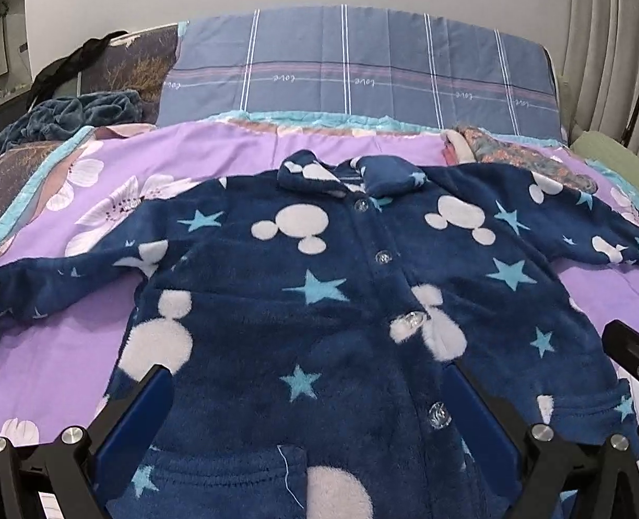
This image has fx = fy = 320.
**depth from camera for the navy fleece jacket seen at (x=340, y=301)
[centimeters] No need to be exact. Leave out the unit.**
27

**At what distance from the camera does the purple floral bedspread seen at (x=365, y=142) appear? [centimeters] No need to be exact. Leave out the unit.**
78

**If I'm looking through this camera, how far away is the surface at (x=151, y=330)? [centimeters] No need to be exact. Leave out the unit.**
23

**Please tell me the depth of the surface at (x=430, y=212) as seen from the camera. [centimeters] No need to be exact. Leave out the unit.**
38

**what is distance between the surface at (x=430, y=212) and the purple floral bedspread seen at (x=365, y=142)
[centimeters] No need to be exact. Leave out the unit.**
46

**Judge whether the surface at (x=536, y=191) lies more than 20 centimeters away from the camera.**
Yes

